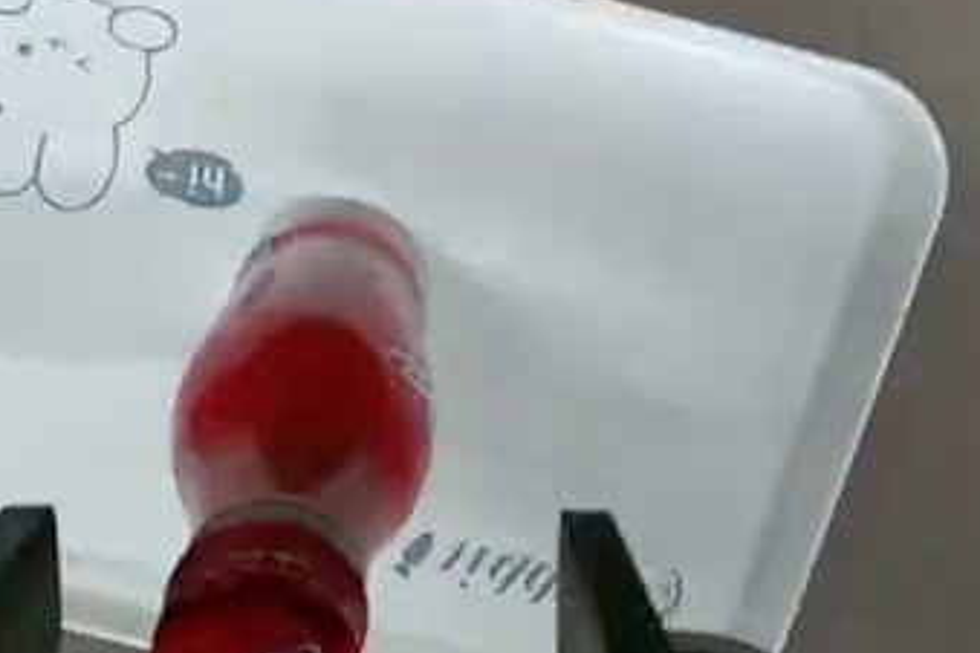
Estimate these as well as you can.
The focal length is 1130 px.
### Is the gap between the fingertips and the red bottle near (304, 397) smaller than 2.5 inches? Reply YES or NO.
YES

